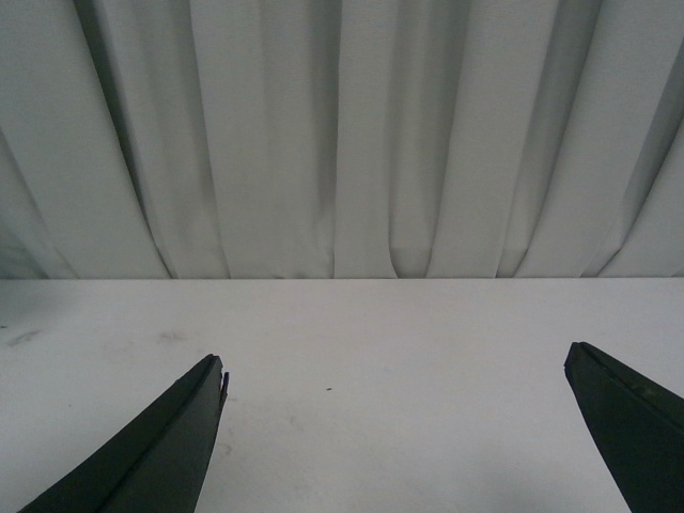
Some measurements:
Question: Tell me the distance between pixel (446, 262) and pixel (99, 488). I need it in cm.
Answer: 53.6 cm or so.

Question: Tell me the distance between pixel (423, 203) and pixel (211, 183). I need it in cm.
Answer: 25.4 cm or so.

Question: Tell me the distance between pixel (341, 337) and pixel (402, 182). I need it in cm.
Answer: 19.4 cm or so.

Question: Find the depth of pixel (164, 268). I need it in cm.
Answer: 58.5 cm, roughly.

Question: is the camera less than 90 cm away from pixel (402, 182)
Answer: Yes.

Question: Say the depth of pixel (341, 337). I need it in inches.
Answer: Looks like 19.5 in.

